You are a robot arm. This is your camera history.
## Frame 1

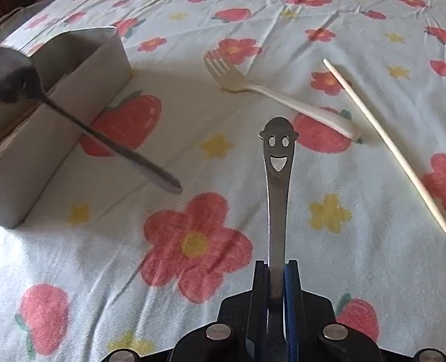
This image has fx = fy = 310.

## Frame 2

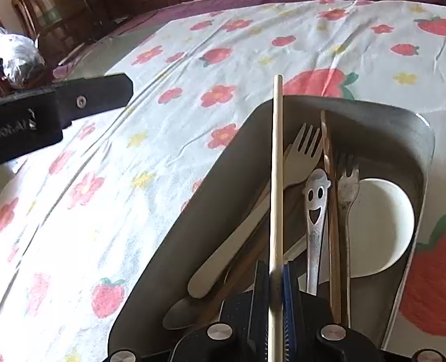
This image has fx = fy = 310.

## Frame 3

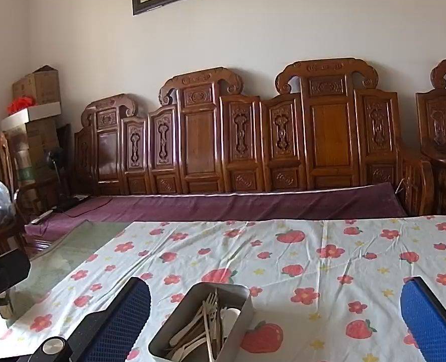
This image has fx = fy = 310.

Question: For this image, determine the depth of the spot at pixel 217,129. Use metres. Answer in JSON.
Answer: {"answer_m": 1.667}

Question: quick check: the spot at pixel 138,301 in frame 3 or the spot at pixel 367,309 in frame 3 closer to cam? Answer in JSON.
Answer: {"answer": "spot at pixel 138,301 in frame 3"}

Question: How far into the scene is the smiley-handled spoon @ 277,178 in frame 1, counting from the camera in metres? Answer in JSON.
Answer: {"answer_m": 0.145}

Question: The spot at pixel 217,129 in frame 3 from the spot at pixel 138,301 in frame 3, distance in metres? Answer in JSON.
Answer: {"answer_m": 1.590}

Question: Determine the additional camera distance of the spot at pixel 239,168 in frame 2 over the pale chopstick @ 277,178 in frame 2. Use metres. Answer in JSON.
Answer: {"answer_m": 0.061}

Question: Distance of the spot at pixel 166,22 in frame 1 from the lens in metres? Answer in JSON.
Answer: {"answer_m": 0.377}

